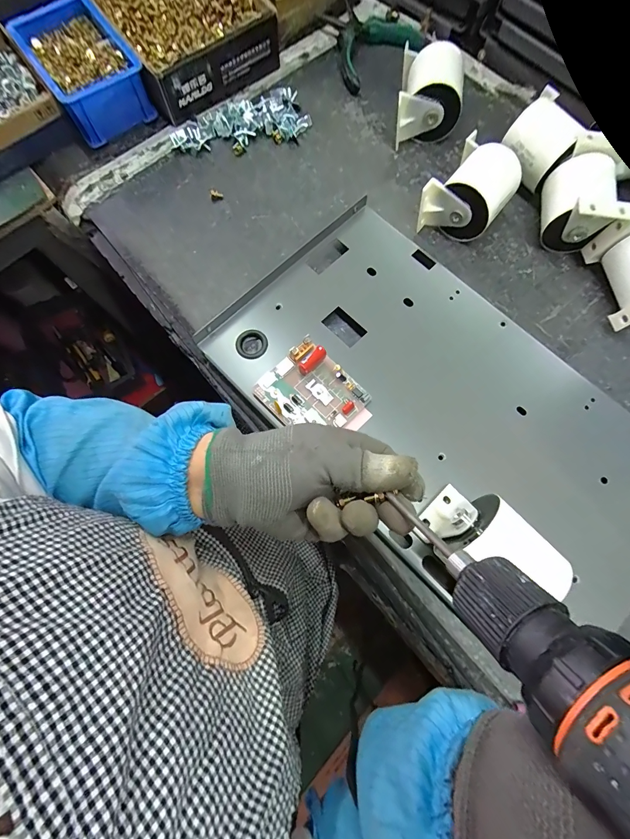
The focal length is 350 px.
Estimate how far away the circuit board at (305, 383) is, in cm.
30.8
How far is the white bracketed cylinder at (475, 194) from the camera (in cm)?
36.6
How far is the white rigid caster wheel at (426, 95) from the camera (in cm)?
39.6
